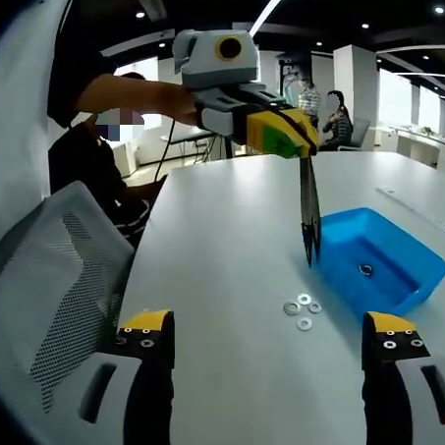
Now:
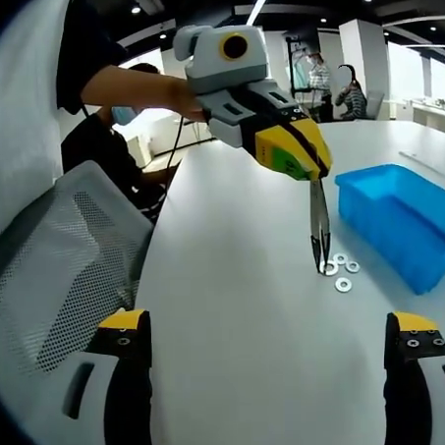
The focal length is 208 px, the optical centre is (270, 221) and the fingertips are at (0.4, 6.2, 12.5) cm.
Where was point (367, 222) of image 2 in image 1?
[332, 266]
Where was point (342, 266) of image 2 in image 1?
[305, 306]
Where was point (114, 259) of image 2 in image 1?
[98, 278]
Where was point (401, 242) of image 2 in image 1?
[363, 285]
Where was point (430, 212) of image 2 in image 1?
[396, 255]
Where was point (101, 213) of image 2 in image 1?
[87, 234]
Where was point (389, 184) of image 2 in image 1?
[358, 226]
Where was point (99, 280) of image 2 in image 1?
[86, 297]
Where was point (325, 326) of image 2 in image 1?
[286, 360]
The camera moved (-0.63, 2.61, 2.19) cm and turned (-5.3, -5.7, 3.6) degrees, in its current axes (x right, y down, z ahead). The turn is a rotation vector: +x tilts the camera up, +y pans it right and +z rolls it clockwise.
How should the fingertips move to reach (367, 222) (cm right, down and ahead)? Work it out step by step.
In image 1: (332, 266)
Lens distortion: too large to triangulate
Estimated depth ≈ 20.5 cm
Right of the camera ≈ 10.4 cm
Down from the camera ≈ 0.1 cm
From the fingertips = (right, down, depth) - fingertips = (10.4, 0.1, 20.5) - (0.4, 6.2, 12.5) = (10.0, -6.1, 8.0) cm
Between the fingers? no
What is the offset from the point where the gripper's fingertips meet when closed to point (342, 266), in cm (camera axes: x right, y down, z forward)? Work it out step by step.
In image 1: (305, 306)
Lens distortion: too large to triangulate
Estimated depth ≈ 19.3 cm
Right of the camera ≈ 7.1 cm
Down from the camera ≈ 4.5 cm
From the fingertips = (right, down, depth) - fingertips = (7.1, 4.5, 19.3) - (0.4, 6.2, 12.5) = (6.7, -1.7, 6.8) cm
Between the fingers? no
